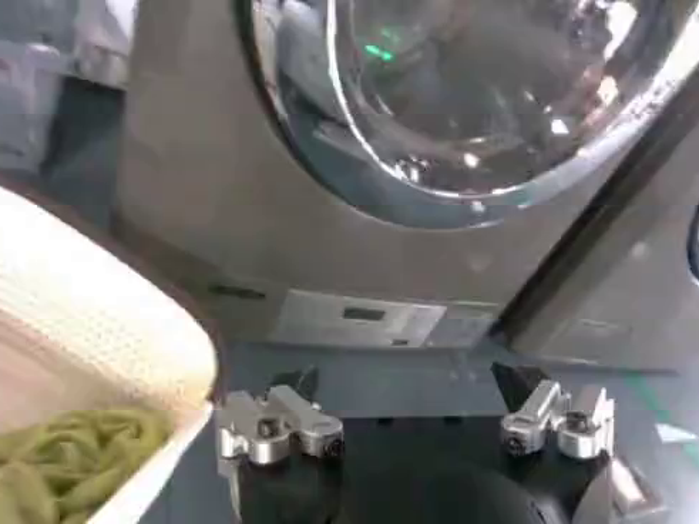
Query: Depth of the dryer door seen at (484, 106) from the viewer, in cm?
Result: 58.2 cm.
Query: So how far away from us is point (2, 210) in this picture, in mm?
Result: 489 mm.
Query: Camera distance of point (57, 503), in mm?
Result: 401 mm.
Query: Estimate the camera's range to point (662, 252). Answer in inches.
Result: 32.2 in.
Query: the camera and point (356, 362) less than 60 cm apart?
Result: No.
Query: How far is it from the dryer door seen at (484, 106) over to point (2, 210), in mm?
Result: 537 mm.
